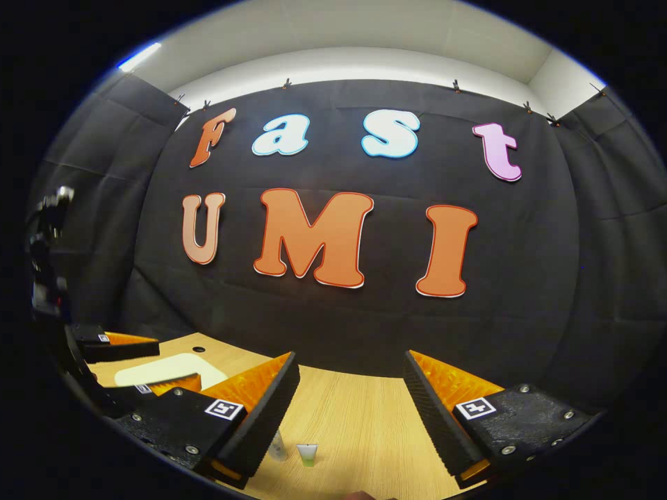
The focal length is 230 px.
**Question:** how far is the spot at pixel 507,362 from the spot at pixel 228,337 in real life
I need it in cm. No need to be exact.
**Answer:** Roughly 105 centimetres

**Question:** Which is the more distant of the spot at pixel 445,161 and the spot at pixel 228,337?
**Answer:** The spot at pixel 228,337

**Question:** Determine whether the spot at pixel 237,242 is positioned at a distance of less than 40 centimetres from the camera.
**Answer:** No

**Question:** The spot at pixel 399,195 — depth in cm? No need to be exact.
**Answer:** Roughly 60 centimetres

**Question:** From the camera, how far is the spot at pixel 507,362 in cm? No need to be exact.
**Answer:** Roughly 53 centimetres

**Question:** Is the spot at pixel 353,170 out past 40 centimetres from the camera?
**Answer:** Yes

